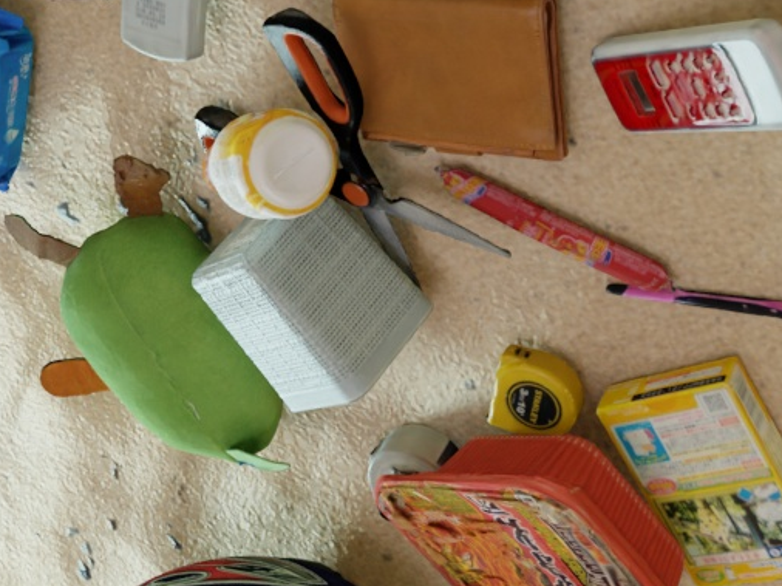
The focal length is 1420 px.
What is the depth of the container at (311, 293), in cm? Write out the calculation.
Edge pixels: (245, 218), (374, 385)
Real size parallel to the image plane ≈ 13.1 cm
Size in the image = √((374 - 245)² + (385 - 218)²) = 211 px
Depth = focal length × real size / size in the image = 1420 × 13.1 / 211 = 88.2 cm
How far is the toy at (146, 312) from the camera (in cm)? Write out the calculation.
Edge pixels: (124, 154), (274, 471)
Real size parallel to the image plane ≈ 24.1 cm
Size in the image = √((274 - 124)² + (471 - 154)²) = 351 px
Depth = focal length × real size / size in the image = 1420 × 24.1 / 351 = 97.5 cm
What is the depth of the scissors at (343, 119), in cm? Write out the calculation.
Edge pixels: (293, 8), (490, 253)
Real size parallel to the image plane ≈ 19.1 cm
Size in the image = √((490 - 293)² + (253 - 8)²) = 314 px
Depth = focal length × real size / size in the image = 1420 × 19.1 / 314 = 86.4 cm
